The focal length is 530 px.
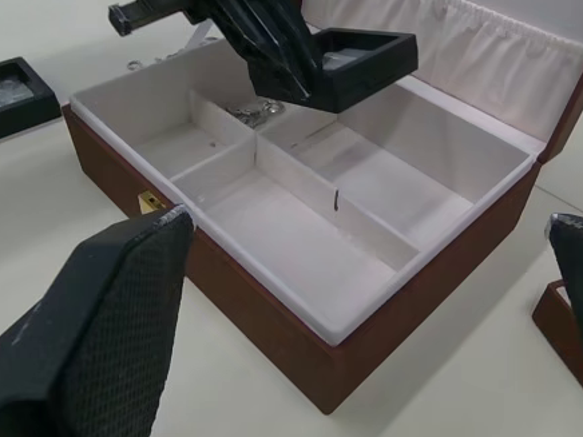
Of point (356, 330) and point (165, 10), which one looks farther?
point (165, 10)

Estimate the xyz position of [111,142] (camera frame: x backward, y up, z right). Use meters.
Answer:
(-0.281, 0.040, -0.095)

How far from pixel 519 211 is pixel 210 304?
0.604 ft

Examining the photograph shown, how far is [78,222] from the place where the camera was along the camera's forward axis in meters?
0.315

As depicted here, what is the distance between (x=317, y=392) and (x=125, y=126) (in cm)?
20.2

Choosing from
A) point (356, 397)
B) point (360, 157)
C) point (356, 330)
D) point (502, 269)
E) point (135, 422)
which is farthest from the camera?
point (360, 157)

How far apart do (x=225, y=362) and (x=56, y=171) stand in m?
0.181

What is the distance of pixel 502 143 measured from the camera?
29.5 cm

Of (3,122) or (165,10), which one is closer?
(165,10)

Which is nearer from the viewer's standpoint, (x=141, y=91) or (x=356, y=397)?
(x=356, y=397)

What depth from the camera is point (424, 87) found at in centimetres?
33.7

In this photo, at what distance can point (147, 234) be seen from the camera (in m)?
0.082

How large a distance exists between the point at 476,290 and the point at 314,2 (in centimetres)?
23.9

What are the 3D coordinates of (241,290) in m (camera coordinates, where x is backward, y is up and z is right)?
(-0.243, -0.033, -0.023)

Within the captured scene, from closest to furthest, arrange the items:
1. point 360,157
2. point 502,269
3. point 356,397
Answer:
point 356,397 → point 502,269 → point 360,157

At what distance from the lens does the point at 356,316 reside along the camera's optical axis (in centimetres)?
20.4

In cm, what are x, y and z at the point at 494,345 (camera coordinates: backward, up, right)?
(-26.2, -6.5, 10.3)

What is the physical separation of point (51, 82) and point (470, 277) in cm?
34.9

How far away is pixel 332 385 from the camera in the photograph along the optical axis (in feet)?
0.722

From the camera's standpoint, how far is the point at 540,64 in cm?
28.8

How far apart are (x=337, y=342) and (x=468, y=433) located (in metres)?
0.083

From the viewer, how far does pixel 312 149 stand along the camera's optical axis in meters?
0.354

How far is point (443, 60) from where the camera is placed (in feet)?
1.078
